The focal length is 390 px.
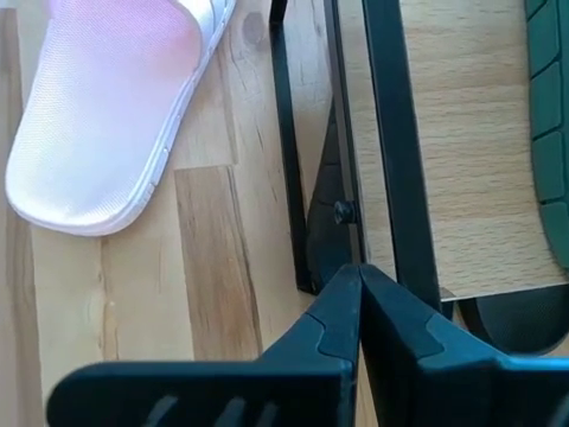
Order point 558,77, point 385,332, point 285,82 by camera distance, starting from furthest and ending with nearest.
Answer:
point 285,82 > point 558,77 > point 385,332

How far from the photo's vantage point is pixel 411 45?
0.467 feet

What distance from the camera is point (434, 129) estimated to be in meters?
0.138

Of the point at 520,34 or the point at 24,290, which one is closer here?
the point at 520,34

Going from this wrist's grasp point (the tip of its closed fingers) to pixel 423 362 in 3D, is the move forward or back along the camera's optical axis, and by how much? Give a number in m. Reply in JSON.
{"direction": "back", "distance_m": 0.052}

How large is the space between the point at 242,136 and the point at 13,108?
0.484ft

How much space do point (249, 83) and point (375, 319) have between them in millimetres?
245

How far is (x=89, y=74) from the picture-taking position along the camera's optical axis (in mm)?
255

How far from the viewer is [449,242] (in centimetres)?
13.2

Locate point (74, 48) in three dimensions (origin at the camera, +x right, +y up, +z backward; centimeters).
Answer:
(-13.1, 10.4, -25.6)

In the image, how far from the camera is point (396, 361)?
6.7cm

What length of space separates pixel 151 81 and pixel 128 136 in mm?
40

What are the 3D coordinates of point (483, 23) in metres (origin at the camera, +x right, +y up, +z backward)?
(0.080, 0.077, -0.147)

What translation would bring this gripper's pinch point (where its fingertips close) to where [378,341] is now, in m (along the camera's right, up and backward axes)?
(-0.003, -0.008, 0.028)

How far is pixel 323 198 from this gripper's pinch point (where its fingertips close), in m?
0.160

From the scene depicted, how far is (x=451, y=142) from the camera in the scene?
0.452 ft

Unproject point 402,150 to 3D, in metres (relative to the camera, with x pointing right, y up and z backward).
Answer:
(0.034, 0.018, -0.108)

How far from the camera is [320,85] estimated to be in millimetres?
293

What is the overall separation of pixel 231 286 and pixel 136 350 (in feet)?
0.231

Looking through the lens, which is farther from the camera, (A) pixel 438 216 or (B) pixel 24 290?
(B) pixel 24 290

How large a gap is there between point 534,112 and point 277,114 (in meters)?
0.182

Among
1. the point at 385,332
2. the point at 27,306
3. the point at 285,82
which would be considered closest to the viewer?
the point at 385,332

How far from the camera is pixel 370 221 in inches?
5.16

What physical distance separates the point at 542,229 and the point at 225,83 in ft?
0.754

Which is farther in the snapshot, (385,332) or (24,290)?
(24,290)

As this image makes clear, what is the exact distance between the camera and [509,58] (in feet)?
0.478

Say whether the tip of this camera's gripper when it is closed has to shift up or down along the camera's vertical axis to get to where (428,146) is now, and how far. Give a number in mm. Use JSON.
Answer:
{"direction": "up", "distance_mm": 44}
